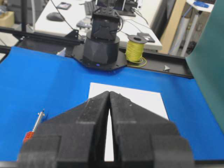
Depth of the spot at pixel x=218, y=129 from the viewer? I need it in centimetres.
61.6 centimetres

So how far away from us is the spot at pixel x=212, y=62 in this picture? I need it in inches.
27.9 inches

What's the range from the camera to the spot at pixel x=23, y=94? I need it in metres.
0.605 metres

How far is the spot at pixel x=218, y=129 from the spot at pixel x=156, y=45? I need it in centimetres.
63.8 centimetres

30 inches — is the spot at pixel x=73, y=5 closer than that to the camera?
no

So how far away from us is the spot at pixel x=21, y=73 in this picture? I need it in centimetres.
69.0 centimetres

